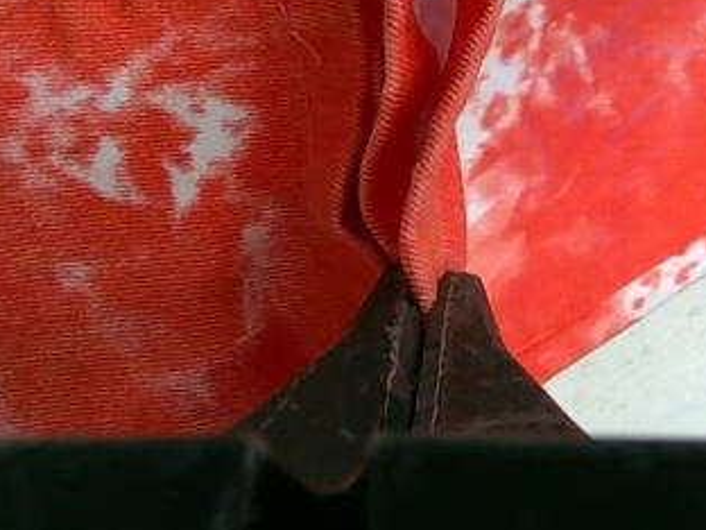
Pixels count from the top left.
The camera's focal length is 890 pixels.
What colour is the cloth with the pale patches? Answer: The cloth is red with whitish patches.
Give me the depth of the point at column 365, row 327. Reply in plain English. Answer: Estimated at 11.6 cm.
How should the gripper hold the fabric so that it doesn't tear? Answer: Gently, without yanking it.
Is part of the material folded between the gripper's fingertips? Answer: Yes, it is.
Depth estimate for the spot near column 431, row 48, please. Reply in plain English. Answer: Its depth is about 14.9 cm.
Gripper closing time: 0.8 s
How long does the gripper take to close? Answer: The gripper takes 0.8 s to close.
